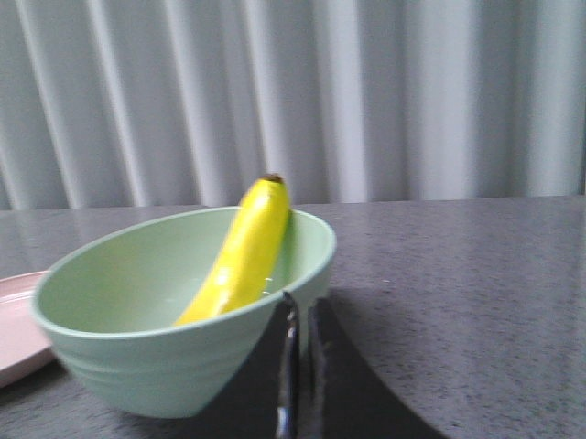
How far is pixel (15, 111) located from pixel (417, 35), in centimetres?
74.4 cm.
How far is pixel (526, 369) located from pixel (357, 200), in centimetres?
43.2 cm.
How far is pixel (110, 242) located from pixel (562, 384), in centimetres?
33.8 cm.
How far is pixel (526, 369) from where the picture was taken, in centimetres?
29.9 cm.
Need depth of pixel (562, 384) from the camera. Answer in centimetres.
28.3 cm.
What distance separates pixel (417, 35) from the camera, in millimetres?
625 mm.
